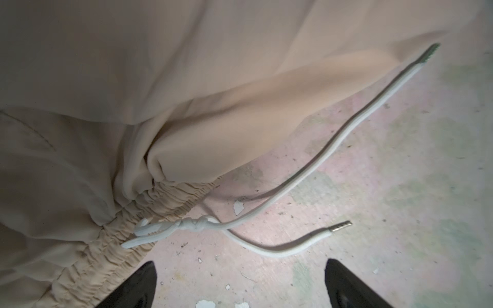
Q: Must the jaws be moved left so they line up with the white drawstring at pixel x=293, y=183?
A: no
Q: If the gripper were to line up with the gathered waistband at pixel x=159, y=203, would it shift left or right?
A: left
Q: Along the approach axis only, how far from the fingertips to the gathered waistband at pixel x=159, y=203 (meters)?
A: 0.057 m
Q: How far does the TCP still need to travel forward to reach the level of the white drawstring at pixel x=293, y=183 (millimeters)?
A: 62 mm
